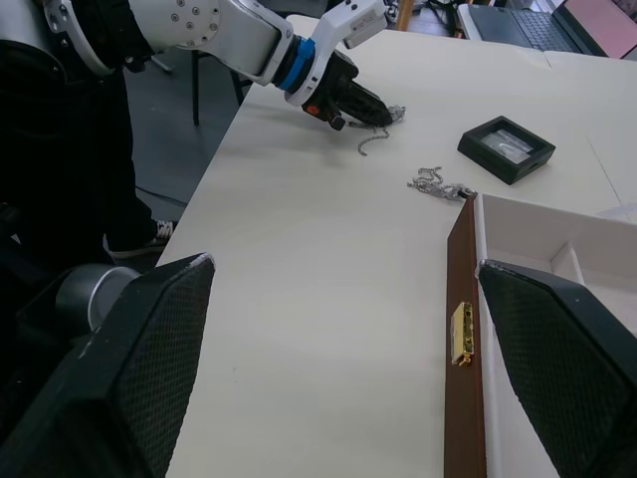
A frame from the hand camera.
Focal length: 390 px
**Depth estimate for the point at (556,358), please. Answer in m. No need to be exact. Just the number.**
0.07

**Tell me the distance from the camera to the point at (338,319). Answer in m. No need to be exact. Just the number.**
0.27

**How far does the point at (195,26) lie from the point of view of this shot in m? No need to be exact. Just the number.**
0.31

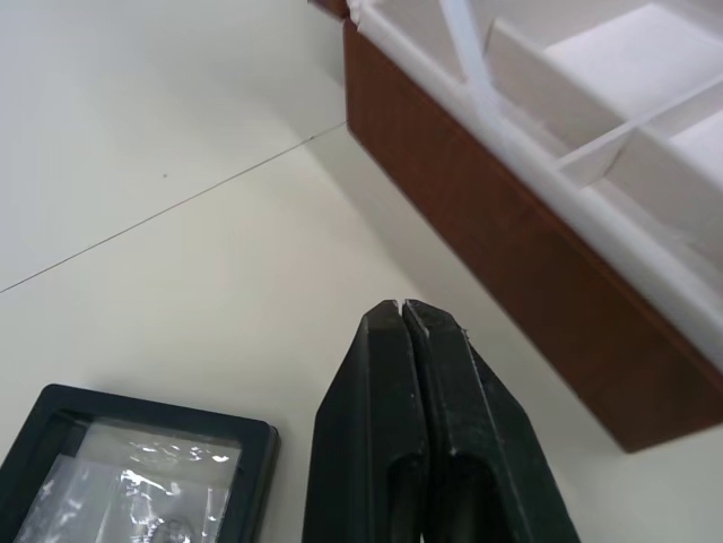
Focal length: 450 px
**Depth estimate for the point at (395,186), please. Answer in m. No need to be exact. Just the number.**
0.19

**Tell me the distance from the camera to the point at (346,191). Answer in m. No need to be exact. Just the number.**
0.20

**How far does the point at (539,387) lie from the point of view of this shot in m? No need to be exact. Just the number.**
0.15

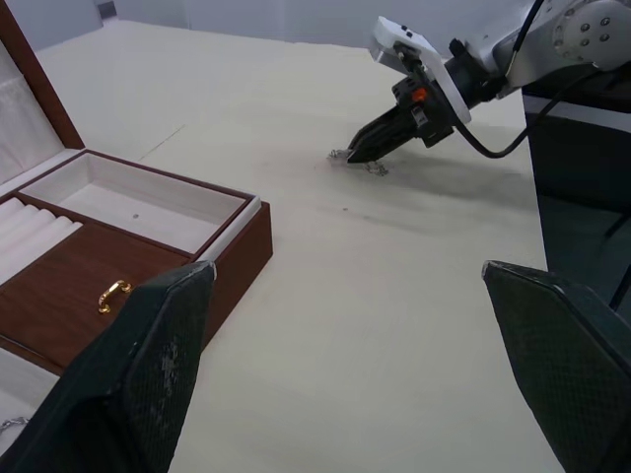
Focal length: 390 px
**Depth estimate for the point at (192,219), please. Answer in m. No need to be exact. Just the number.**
0.28

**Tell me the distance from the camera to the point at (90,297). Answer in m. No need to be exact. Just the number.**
0.20

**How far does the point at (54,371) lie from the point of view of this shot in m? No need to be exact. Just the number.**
0.16

